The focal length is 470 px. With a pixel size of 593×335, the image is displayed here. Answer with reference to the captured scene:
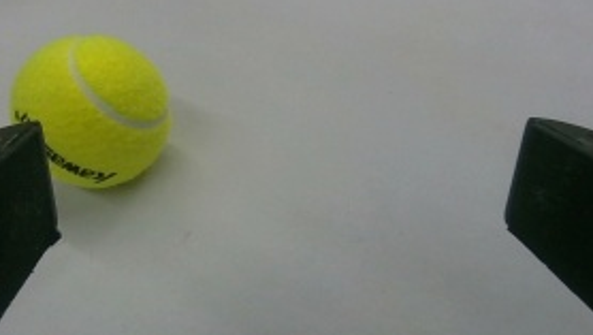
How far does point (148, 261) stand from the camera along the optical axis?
0.179m

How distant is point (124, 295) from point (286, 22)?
0.224 m

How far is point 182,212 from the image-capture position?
0.197m

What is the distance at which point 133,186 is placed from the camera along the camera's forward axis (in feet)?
0.684

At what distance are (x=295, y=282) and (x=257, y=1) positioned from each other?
25.0 centimetres

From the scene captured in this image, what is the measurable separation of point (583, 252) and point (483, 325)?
0.300ft

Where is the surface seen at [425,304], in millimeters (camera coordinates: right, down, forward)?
(44, 47, 167)

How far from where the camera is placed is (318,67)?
28.0cm

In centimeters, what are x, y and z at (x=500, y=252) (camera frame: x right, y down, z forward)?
(7.4, 3.1, 18.2)

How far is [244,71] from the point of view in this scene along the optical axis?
0.910 feet

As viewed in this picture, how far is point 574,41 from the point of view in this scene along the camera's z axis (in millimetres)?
295

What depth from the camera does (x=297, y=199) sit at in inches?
7.96

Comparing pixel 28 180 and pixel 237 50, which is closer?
pixel 28 180

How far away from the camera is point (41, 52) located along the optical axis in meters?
0.175

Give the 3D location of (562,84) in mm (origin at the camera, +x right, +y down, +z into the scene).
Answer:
(141, -45, 263)

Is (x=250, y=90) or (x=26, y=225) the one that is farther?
(x=250, y=90)

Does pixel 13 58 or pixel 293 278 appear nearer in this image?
pixel 293 278

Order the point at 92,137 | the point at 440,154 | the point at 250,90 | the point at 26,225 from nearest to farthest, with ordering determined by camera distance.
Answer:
1. the point at 26,225
2. the point at 92,137
3. the point at 440,154
4. the point at 250,90

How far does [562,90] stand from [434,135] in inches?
3.23

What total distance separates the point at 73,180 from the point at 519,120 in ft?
0.690

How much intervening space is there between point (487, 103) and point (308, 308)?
152 mm

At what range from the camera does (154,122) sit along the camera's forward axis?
186 millimetres

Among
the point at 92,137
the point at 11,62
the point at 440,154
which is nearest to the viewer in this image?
the point at 92,137
